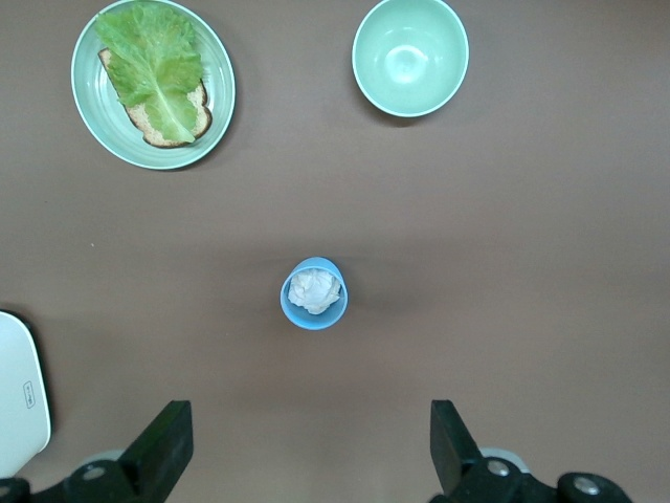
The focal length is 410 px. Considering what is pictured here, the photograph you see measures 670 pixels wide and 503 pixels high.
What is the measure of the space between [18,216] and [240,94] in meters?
0.350

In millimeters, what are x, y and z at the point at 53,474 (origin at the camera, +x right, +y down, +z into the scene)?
(-455, 349, 644)

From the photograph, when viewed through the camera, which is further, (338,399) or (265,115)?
(338,399)

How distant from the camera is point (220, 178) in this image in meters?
0.545

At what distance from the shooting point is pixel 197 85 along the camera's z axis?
1.654ft

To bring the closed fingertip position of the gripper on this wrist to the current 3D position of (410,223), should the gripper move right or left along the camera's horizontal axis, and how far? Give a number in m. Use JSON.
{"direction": "right", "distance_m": 0.111}

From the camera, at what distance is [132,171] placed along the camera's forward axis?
54.1 centimetres

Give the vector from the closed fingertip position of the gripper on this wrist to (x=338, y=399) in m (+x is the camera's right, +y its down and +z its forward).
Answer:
(0.011, 0.158, 0.457)

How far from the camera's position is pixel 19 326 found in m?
0.573

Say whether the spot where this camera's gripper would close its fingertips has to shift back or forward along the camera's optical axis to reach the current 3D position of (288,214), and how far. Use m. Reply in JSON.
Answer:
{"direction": "forward", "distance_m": 0.393}

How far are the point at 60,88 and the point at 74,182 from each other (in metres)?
0.119

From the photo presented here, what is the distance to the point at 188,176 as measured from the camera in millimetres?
544

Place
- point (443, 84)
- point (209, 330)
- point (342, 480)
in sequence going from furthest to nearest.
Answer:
point (342, 480), point (209, 330), point (443, 84)

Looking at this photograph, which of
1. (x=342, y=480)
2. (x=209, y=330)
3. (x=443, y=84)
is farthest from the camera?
(x=342, y=480)

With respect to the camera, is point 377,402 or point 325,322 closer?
point 325,322

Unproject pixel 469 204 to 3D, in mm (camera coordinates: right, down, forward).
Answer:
(180, -70, 557)

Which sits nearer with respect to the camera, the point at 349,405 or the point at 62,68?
the point at 62,68

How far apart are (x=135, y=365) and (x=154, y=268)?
15.6 centimetres

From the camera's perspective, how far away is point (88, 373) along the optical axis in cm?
60.7

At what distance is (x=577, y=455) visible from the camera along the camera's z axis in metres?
0.650

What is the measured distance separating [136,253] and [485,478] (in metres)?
0.568

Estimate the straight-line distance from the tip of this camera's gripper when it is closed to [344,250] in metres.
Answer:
0.412

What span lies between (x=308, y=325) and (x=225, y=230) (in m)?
0.180

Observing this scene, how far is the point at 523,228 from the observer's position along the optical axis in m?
0.566

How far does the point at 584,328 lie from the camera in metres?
0.601

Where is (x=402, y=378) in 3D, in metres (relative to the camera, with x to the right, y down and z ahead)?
(0.097, 0.186, 0.614)

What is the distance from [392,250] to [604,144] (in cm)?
31.9
